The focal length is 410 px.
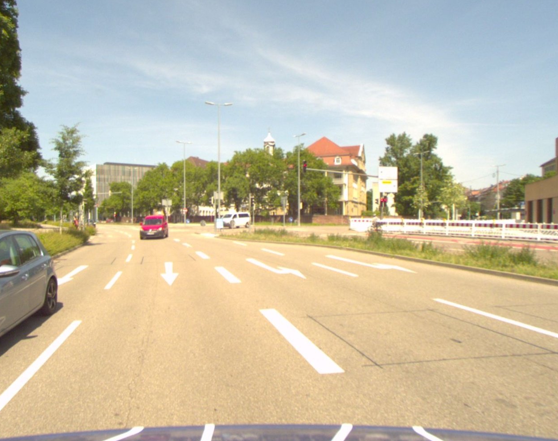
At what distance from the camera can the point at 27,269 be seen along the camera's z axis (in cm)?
574

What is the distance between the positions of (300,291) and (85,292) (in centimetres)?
504

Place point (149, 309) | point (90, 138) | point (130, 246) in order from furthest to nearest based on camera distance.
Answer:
point (130, 246) > point (90, 138) > point (149, 309)

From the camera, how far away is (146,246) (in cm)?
2275

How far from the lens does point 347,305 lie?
790 cm

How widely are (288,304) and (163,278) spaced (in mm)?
4595

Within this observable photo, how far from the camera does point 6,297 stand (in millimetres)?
4538

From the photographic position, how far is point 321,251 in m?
18.6

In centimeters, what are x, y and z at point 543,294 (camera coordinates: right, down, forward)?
(507, 147, 914)

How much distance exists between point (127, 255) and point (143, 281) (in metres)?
7.72

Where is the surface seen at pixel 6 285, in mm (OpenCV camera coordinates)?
(-3246, 767, 4282)

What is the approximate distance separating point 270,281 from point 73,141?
53.1 ft

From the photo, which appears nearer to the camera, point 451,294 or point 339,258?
point 451,294

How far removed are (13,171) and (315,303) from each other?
969 cm

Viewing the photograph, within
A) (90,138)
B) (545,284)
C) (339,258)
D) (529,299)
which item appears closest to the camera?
(529,299)

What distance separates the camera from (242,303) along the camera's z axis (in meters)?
8.01

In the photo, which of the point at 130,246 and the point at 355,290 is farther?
the point at 130,246

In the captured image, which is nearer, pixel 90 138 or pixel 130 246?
pixel 90 138

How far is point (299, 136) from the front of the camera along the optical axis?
56119 mm

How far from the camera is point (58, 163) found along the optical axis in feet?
68.0

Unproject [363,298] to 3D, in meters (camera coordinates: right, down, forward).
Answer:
(1.56, 1.57, 8.57)

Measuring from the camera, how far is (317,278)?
11201mm

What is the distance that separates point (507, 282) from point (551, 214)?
33253 mm
